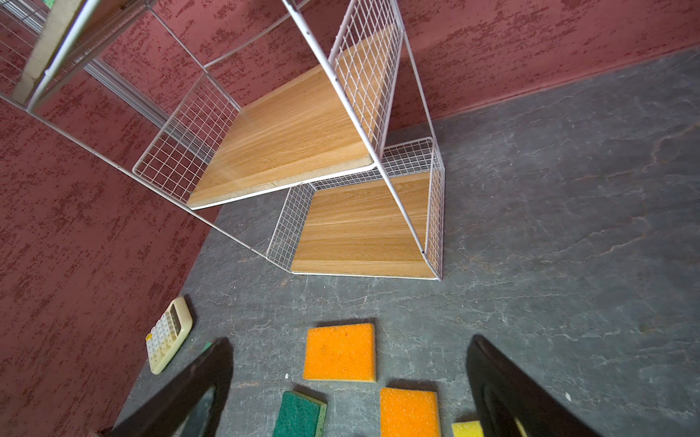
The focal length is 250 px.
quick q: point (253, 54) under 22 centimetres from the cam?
no

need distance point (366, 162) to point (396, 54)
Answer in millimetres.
143

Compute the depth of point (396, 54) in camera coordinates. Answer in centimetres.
26.0

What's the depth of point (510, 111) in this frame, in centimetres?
44.6

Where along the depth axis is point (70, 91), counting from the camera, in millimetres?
597

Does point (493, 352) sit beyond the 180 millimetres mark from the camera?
no

